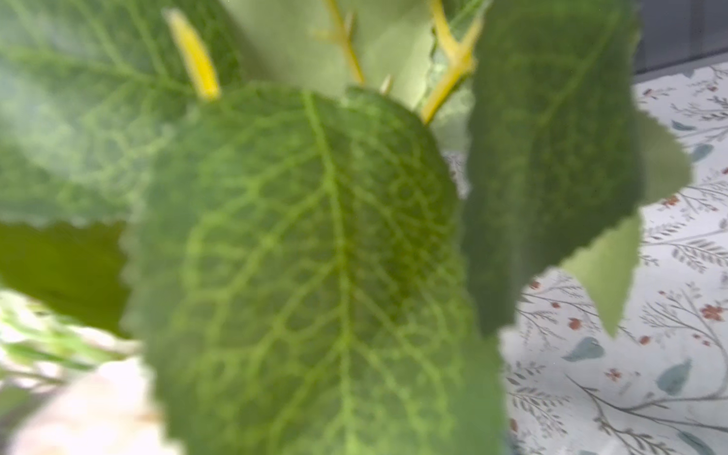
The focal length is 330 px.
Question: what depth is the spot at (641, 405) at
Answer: The spot at (641, 405) sits about 24.0 cm away.

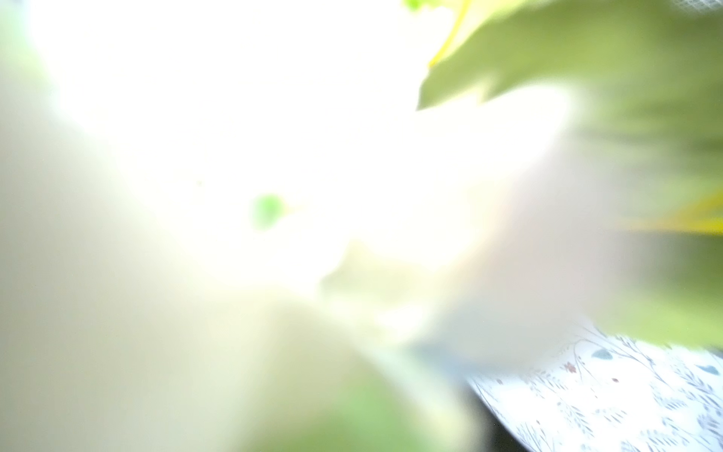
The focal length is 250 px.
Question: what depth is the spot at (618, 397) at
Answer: The spot at (618, 397) sits about 31.4 cm away.

